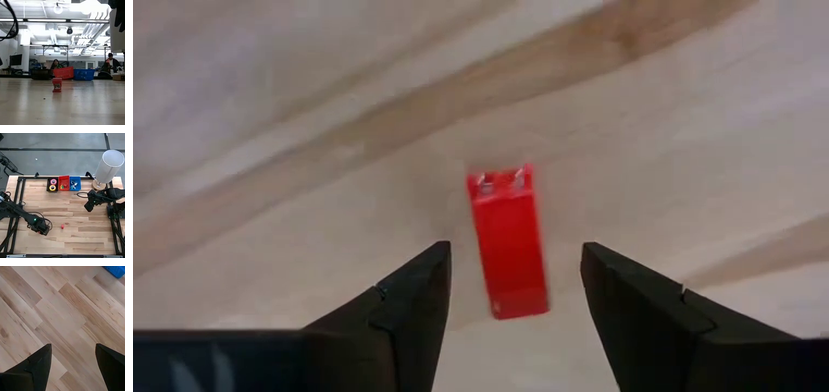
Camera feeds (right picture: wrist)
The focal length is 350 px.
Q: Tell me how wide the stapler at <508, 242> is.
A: That'd be about 1.7 cm.
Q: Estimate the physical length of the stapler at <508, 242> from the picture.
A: I'd put the stapler at <508, 242> at 4.4 cm.
